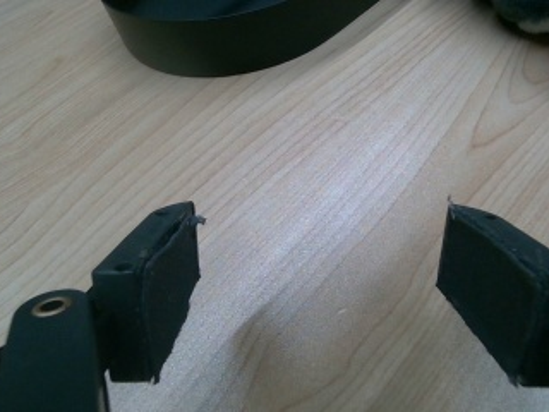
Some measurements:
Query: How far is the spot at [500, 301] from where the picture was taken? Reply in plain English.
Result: I'd say 7.2 cm.
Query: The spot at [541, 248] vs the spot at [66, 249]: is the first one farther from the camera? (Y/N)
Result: N
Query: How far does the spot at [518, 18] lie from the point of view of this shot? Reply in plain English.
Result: Around 16.8 cm.
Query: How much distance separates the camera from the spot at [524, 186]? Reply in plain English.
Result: Roughly 13.1 cm.
